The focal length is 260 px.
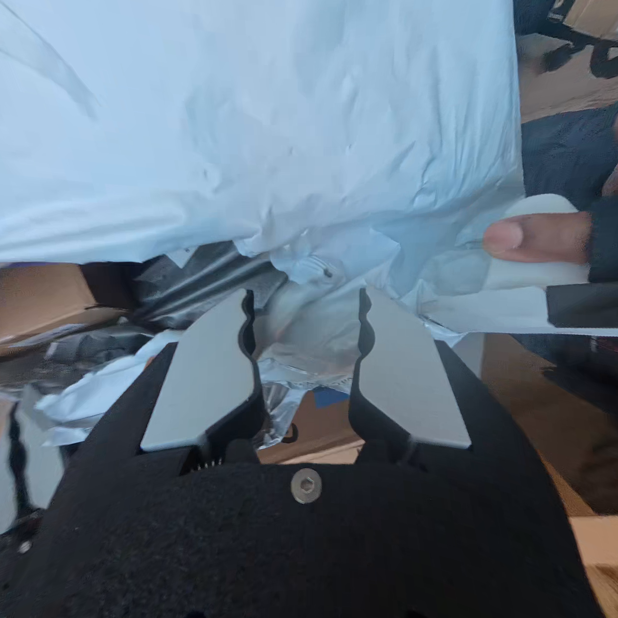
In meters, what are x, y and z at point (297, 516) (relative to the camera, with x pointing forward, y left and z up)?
(0.045, 0.002, -0.036)

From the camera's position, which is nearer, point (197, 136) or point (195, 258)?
point (197, 136)

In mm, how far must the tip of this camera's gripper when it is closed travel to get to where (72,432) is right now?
184

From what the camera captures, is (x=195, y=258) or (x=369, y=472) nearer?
(x=369, y=472)

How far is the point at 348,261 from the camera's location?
163 millimetres

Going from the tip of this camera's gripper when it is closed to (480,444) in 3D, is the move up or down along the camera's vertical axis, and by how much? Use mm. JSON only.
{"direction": "down", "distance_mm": 41}

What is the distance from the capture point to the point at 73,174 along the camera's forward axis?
0.094m

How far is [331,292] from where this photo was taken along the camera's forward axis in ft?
0.527

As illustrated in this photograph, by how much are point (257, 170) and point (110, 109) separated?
2.07 inches

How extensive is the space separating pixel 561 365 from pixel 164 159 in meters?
0.530

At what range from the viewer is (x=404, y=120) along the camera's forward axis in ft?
0.424

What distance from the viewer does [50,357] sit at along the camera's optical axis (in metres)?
0.227

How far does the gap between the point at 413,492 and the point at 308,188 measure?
0.407 ft

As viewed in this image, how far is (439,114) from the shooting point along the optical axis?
0.438 ft

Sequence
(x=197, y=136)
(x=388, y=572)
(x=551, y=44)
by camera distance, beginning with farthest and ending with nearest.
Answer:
(x=551, y=44) > (x=197, y=136) > (x=388, y=572)

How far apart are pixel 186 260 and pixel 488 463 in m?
0.276

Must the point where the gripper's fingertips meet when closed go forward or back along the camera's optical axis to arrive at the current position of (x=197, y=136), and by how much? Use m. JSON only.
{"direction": "back", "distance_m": 0.044}

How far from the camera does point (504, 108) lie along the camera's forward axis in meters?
0.142

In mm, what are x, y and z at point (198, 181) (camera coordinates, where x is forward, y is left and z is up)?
(106, 45, 52)

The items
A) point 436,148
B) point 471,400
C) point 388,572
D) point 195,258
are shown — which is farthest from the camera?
point 195,258

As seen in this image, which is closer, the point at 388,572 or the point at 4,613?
the point at 388,572

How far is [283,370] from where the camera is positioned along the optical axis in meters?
0.153

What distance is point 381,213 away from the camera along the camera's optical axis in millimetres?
150

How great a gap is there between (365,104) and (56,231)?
14.1cm

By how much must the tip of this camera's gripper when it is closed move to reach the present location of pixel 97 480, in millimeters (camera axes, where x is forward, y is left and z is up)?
(-90, 44, -45)

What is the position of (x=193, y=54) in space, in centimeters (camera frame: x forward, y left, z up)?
(9.1, 4.1, 9.0)

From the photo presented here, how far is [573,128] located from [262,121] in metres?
0.475
